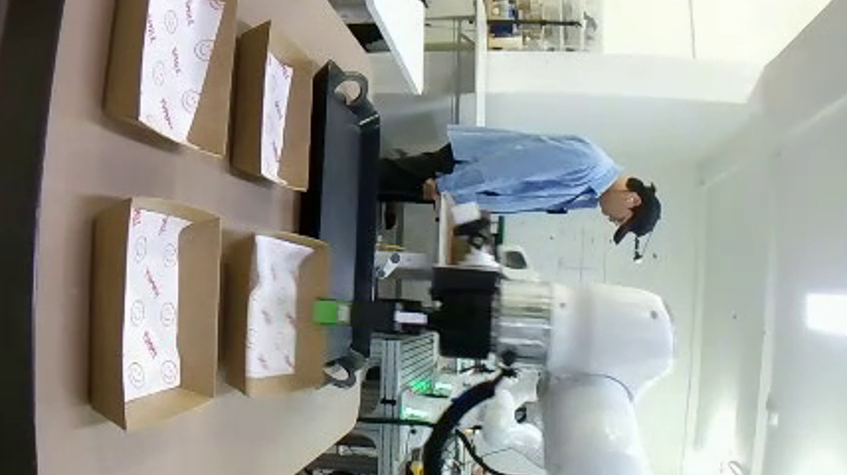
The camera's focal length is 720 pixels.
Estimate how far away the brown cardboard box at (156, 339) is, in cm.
50.5
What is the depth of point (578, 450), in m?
0.635
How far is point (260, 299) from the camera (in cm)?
63.3
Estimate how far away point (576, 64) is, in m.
4.298
